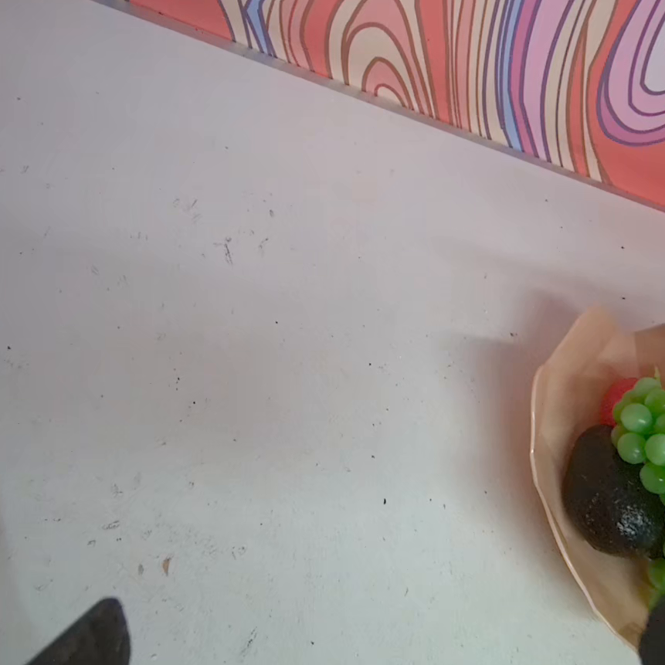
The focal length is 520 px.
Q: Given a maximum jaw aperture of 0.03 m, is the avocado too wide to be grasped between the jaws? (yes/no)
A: Yes.
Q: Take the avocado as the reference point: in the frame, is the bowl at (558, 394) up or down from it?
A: up
